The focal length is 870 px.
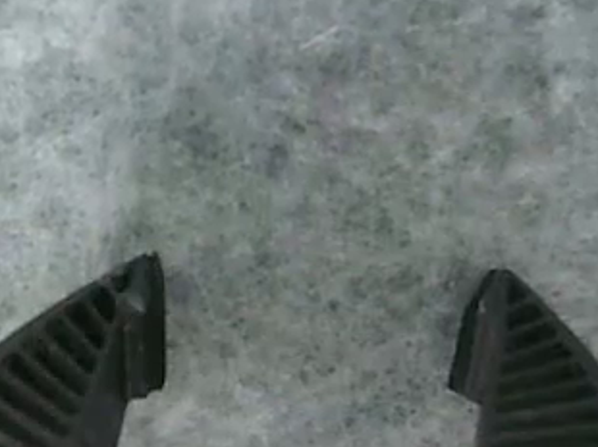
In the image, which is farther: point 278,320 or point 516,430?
point 278,320

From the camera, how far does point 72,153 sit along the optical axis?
11.9 cm

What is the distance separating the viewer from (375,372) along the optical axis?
12.7 centimetres

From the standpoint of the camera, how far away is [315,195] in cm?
12.2

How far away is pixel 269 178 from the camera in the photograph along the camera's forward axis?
0.396 feet

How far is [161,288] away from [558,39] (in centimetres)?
6.3

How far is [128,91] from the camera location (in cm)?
11.8

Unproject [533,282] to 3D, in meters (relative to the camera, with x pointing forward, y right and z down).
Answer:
(0.126, 0.033, 0.008)

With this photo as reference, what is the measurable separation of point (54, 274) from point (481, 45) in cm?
6.7

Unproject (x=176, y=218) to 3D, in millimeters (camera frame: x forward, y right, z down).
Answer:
(122, -17, -1)

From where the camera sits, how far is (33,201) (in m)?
0.120

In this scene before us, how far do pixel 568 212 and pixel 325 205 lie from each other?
33 mm

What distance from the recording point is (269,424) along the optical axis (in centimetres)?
12.8

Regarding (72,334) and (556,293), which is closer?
(72,334)

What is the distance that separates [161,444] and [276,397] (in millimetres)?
18

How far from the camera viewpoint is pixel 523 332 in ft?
0.368

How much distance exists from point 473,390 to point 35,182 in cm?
6.4

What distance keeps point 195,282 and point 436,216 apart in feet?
0.115

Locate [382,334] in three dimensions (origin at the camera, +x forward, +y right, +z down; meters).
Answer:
(0.126, 0.012, 0.016)

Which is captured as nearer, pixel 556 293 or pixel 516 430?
pixel 516 430

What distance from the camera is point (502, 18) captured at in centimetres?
11.8
